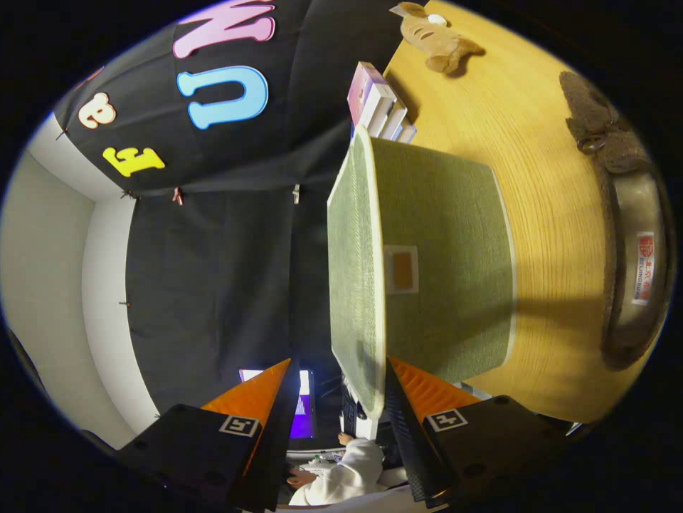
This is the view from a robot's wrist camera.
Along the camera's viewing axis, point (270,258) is 106.8 centimetres out.
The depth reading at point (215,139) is 76.7 centimetres.
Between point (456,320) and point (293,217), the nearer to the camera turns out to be point (456,320).
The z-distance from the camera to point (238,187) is 109.7 centimetres.
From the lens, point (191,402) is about 81.4 centimetres away.
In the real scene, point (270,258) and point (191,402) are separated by 103.9 centimetres, point to point.
